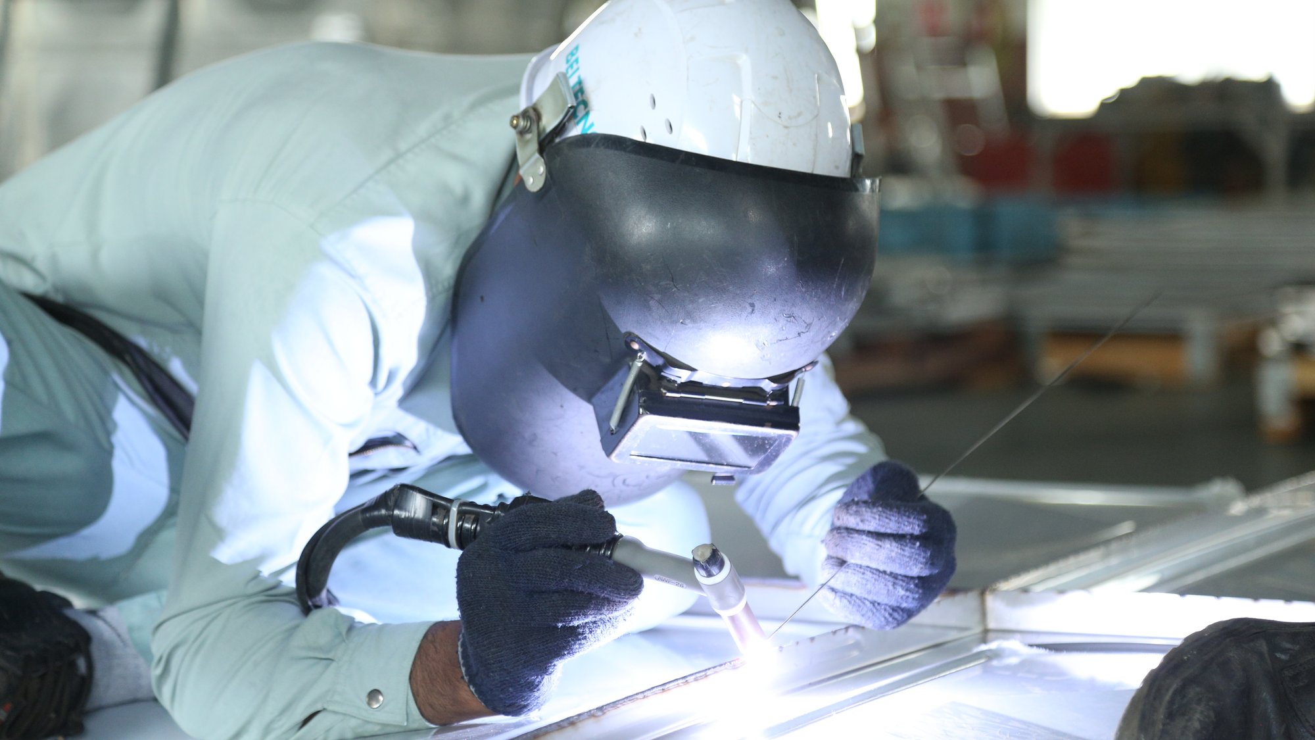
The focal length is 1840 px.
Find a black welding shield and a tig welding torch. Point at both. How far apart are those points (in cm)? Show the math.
Black welding shield: pixel (649, 316), depth ≈ 113.5 cm
Tig welding torch: pixel (475, 519), depth ≈ 116.1 cm
Offset in the image plane ≈ 16.8 cm
Depth offset = 116.1 − 113.5 = 2.6 cm
Total distance = √(offset in the image plane² + depth offset²) = √(16.8² + 2.6²) = 17.0 cm
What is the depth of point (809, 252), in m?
1.13
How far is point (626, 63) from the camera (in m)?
1.18
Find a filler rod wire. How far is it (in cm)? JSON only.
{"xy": [995, 429], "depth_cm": 131.3}
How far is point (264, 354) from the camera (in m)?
1.17
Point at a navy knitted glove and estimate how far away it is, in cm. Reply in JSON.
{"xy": [538, 599], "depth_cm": 108.1}
